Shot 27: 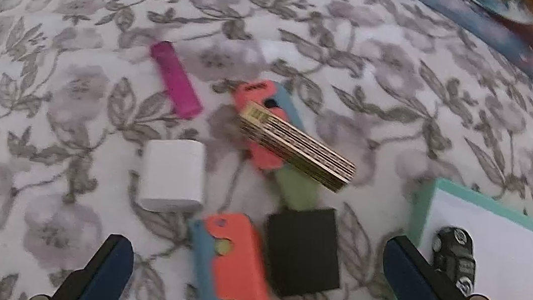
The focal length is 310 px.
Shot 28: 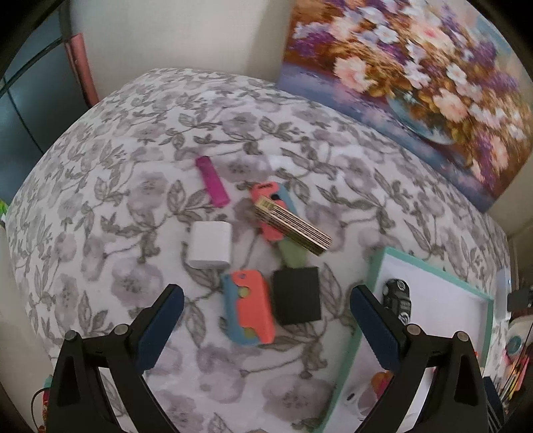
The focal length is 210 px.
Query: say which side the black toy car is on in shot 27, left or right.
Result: right
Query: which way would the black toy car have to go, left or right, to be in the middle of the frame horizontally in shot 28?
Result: left
